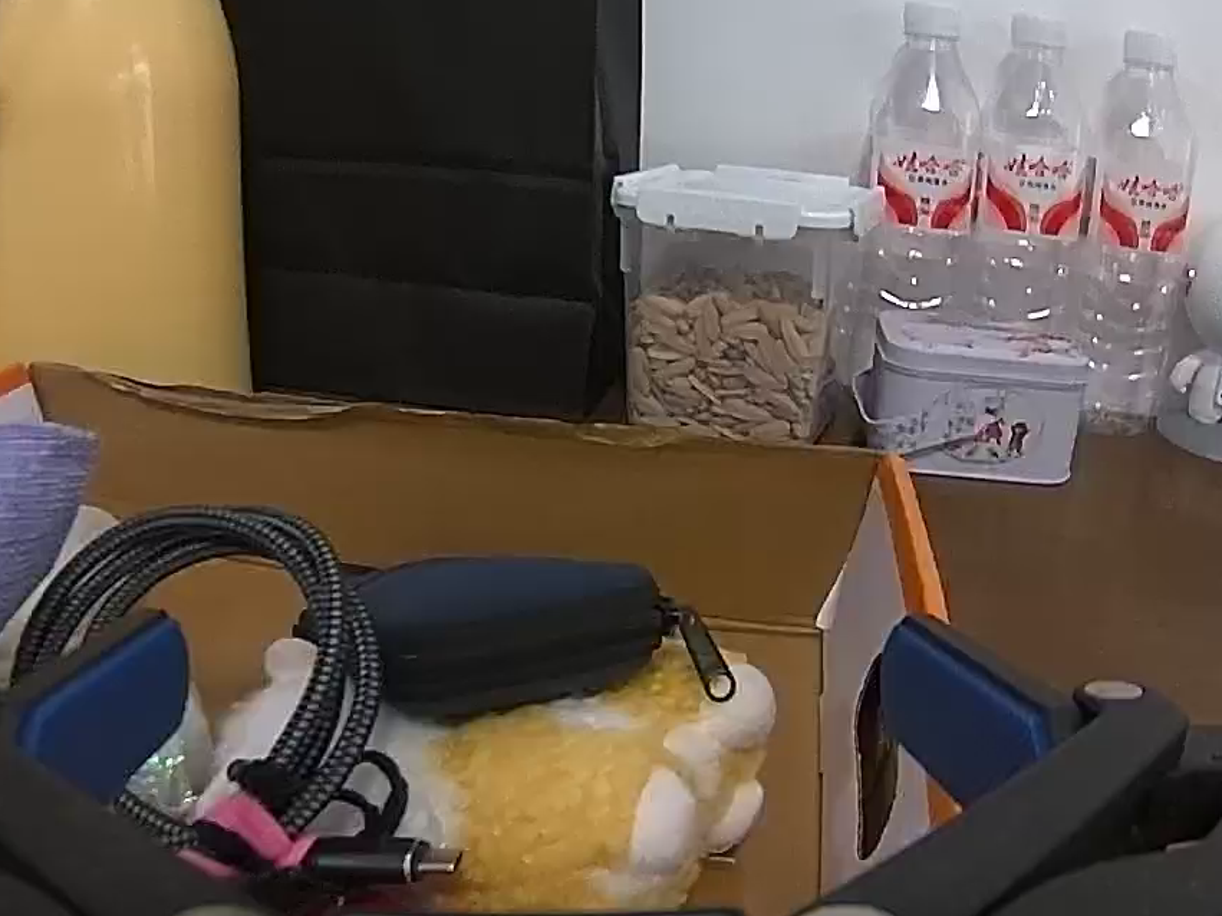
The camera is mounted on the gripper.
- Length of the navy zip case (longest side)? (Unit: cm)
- Approximately 6.8 cm
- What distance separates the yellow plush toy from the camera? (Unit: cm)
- Approximately 19.8 cm
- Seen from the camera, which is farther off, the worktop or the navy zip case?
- The worktop
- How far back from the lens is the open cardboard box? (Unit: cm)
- Approximately 36.1 cm
